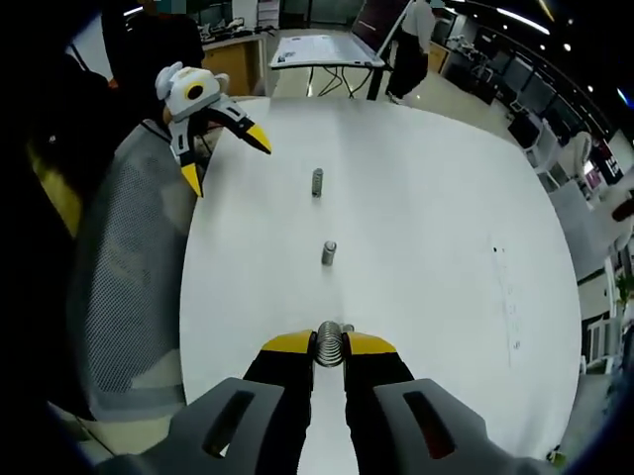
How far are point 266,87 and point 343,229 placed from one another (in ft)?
7.377

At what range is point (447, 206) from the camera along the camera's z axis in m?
0.367

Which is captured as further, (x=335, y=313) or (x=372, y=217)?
(x=372, y=217)

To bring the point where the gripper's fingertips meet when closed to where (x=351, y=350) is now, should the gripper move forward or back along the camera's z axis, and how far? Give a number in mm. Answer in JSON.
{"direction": "back", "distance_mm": 39}

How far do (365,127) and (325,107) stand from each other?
0.126 m

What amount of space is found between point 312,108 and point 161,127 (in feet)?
1.206

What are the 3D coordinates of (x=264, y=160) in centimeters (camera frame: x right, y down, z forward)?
(-11.9, -15.6, 37.2)

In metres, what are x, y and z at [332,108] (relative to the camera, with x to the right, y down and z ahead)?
(0.018, -0.350, 0.471)

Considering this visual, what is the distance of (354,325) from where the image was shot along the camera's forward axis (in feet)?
0.870

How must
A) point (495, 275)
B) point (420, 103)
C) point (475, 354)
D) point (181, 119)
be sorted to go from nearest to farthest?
point (181, 119)
point (475, 354)
point (495, 275)
point (420, 103)

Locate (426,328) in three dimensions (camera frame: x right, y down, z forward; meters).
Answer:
(0.151, 0.130, 0.268)

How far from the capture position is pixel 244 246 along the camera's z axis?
0.977 ft

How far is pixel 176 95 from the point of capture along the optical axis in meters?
0.163

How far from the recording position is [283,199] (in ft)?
1.108

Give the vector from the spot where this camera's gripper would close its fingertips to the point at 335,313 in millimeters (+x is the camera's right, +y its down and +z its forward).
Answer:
(9, 35, 145)

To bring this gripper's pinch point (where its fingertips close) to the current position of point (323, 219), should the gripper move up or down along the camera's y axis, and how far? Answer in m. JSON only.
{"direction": "up", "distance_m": 0.097}

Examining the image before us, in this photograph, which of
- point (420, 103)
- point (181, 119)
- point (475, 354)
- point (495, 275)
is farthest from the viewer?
point (420, 103)

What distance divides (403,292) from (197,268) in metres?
0.313

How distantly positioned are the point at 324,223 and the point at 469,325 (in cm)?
30.2

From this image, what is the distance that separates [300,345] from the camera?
0.091m

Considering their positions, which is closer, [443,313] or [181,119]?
[181,119]

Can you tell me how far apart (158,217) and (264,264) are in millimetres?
198

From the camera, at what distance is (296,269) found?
291 millimetres

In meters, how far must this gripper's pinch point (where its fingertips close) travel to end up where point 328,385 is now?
0.163

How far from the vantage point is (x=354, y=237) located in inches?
12.60

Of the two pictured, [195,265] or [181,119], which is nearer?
[181,119]

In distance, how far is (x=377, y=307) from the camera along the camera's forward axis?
278 millimetres
